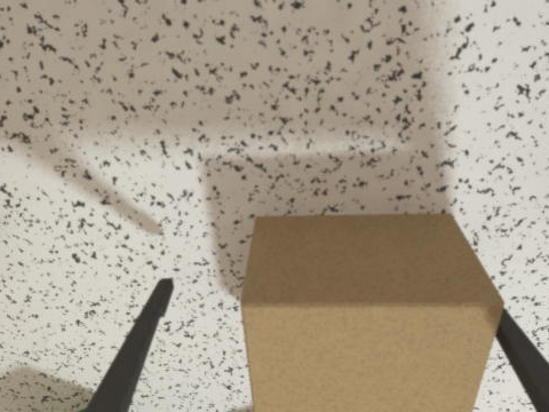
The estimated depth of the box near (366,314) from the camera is 11.7 cm.
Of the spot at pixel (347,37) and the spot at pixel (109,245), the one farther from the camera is the spot at pixel (109,245).
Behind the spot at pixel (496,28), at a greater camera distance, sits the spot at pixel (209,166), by 2.8 cm.
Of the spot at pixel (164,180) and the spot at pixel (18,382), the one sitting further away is the spot at pixel (18,382).
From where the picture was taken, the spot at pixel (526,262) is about 16.5 cm away.
